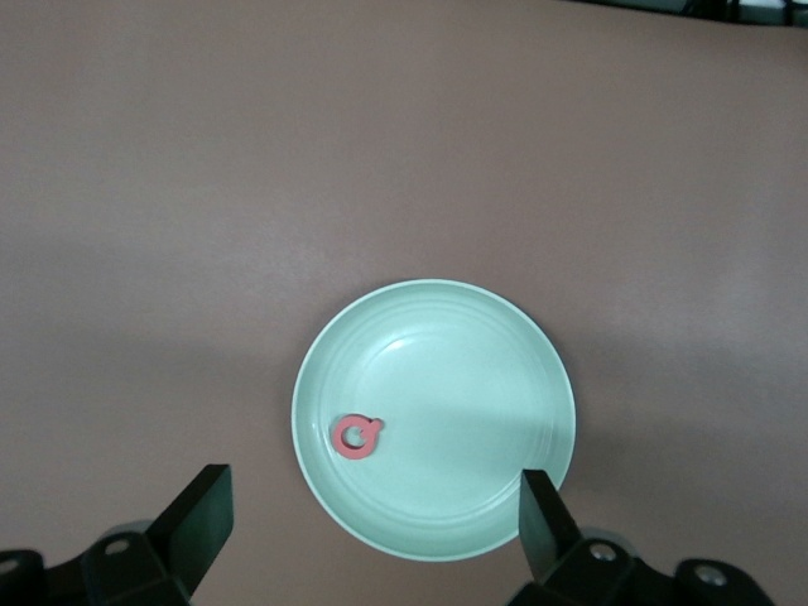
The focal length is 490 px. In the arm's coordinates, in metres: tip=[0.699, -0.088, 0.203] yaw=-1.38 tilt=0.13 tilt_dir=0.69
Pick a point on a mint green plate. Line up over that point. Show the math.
Mint green plate: pixel (433, 417)
Spot straight below the gripper: (412, 398)
Gap right in the image ≈ 0.016 m
Gap up in the image ≈ -0.014 m
Image right, in the arm's axes = (cos(yaw), sin(yaw)) = (cos(-1.38), sin(-1.38)) = (0.190, -0.982)
Image up, in the arm's axes = (-sin(yaw), cos(yaw)) = (0.982, 0.190)
Move = gap right · image right + gap up · image up = 0.016 · (0.190, -0.982) + (-0.014) · (0.982, 0.190) = (-0.011, -0.018) m
Goal = tip + move = (0.699, -0.088) + (-0.011, -0.018) = (0.688, -0.106) m
Distance to move = √((-0.011)² + (-0.018)²) = 0.021 m
Already lined up (within 0.02 m)? 0.021 ≥ 0.02, so no
